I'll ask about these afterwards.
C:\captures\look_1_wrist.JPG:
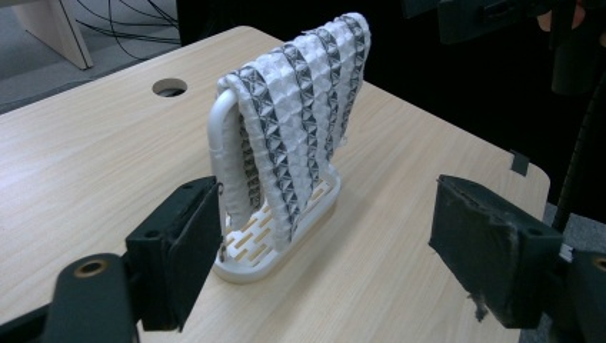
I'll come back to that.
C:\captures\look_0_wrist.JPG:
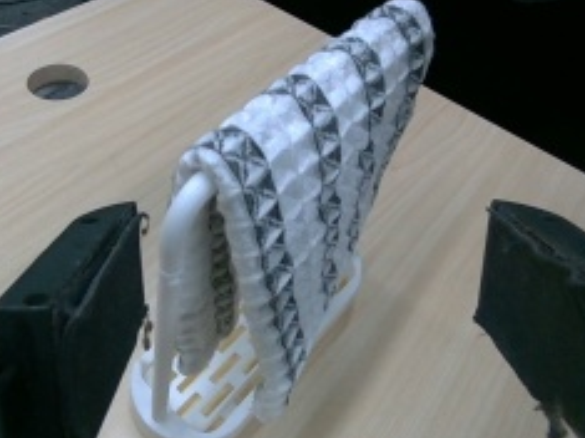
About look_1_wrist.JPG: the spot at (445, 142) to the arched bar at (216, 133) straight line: 40 centimeters
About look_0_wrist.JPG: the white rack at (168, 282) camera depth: 16 centimeters
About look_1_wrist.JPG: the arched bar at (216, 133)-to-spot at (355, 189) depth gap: 22 centimeters
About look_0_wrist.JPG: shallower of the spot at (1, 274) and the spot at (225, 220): The spot at (225, 220)
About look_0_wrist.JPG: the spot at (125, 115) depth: 43 centimeters
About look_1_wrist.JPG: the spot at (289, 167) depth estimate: 19 centimeters
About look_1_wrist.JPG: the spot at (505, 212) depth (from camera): 7 centimeters
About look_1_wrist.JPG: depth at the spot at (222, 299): 27 centimeters
